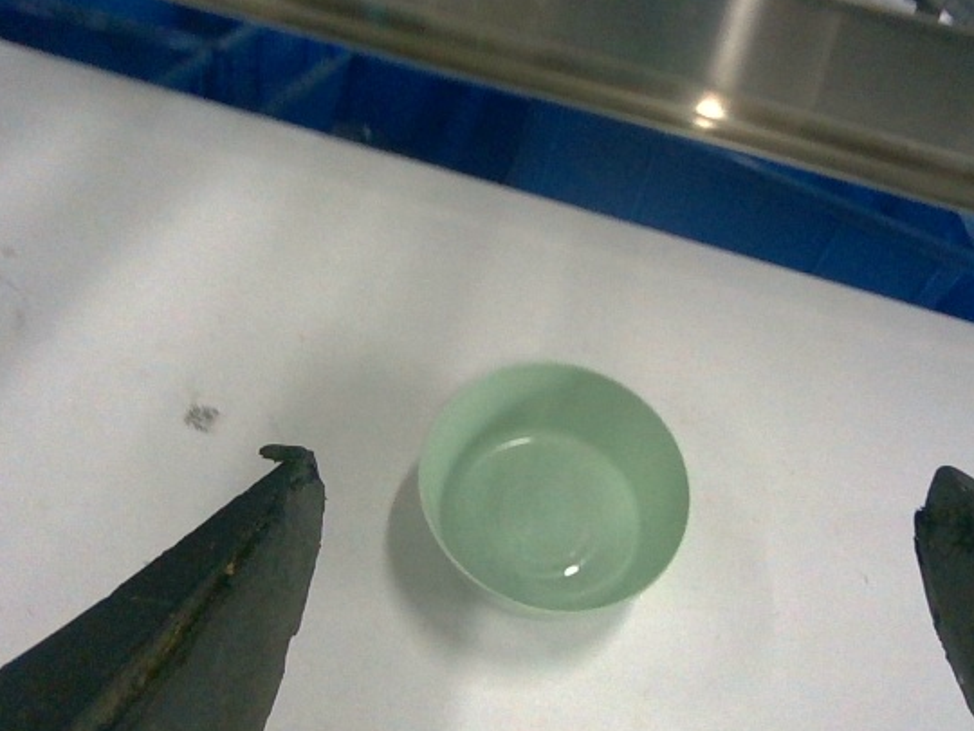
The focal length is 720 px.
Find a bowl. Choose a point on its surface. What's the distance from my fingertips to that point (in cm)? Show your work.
Where the fingertips would meet: pixel (623, 480), depth ≈ 10.1 cm
Bowl: pixel (556, 488), depth ≈ 35.6 cm
Forward = object depth - fingertip depth = 35.6 - 10.1 = 25.5 cm
Right of the fingertips ≈ -1.1 cm
Down from the fingertips ≈ 6.1 cm
Straight-line distance = √(forward² + right² + down²) = √(25.5² + (-1.1)² + 6.1²) = 26.2 cm
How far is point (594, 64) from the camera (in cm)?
41.9
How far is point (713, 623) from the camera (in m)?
0.33
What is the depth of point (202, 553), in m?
0.08
